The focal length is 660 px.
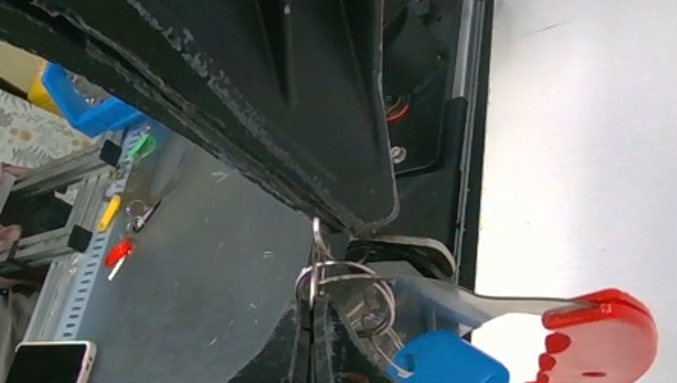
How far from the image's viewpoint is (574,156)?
0.44 meters

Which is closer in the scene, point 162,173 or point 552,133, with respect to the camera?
point 552,133

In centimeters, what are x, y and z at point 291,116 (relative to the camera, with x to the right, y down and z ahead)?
(-0.9, -1.5, 13.2)

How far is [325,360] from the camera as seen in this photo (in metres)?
0.10

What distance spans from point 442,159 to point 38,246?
593 millimetres

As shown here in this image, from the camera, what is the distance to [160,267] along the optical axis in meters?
0.68

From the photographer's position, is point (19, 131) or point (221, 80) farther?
point (19, 131)

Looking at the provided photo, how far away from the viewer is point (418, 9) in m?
0.59

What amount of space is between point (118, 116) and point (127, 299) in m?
0.27

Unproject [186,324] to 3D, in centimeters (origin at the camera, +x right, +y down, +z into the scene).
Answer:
(-14.3, 12.4, 60.7)

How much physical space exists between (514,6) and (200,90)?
1.546 feet

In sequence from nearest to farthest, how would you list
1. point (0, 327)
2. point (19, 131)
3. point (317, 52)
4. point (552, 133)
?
point (317, 52)
point (552, 133)
point (0, 327)
point (19, 131)

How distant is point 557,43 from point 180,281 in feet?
1.32

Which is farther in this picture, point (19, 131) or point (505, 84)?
point (19, 131)

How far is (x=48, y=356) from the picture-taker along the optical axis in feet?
2.36

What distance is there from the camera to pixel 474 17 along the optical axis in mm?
563

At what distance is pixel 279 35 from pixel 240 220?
513 mm

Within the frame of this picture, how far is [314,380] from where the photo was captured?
0.317ft

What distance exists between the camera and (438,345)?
0.547 ft

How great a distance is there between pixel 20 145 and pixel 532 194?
2.46m

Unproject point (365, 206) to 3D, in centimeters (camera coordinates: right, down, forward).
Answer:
(0.6, 0.4, 14.7)

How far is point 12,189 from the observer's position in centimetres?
99.3

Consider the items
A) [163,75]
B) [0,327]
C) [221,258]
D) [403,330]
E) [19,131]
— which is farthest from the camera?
[19,131]
